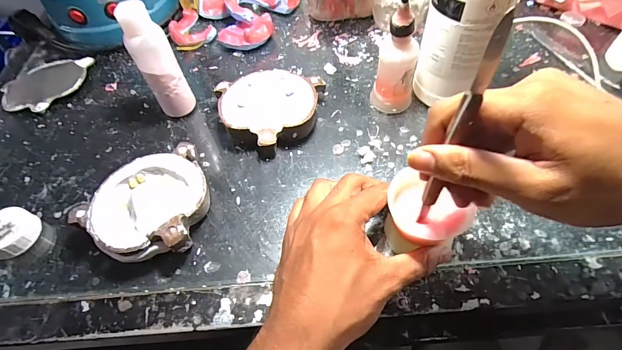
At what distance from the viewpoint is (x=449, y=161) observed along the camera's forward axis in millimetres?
188

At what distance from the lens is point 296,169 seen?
0.34 m

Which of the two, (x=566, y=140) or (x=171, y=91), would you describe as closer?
(x=566, y=140)

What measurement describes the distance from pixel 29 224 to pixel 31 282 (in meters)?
0.06

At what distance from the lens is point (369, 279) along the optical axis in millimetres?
228

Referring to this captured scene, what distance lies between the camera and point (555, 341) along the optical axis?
2.978 ft

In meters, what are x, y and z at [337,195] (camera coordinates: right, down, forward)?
(0.020, 0.016, 0.268)

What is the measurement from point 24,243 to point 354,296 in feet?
0.96

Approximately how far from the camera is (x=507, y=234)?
288mm

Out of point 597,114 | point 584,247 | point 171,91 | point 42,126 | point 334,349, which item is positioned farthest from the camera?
point 42,126

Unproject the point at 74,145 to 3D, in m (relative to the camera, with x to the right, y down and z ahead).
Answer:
(-0.257, -0.032, 0.377)

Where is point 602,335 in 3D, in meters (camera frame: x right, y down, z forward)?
(0.738, 0.405, 0.878)

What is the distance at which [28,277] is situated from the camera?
0.29 m

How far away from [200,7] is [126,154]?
9.93 inches

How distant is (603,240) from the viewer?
0.925ft

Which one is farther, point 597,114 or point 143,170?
point 143,170

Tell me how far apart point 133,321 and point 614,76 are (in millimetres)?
543

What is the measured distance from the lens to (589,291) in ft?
0.85

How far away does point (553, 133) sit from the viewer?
0.526 feet

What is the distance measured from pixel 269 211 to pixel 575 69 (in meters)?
0.37

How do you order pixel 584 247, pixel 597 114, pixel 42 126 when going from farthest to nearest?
pixel 42 126 > pixel 584 247 > pixel 597 114

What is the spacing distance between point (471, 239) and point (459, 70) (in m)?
0.15

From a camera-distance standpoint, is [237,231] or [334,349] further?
[237,231]
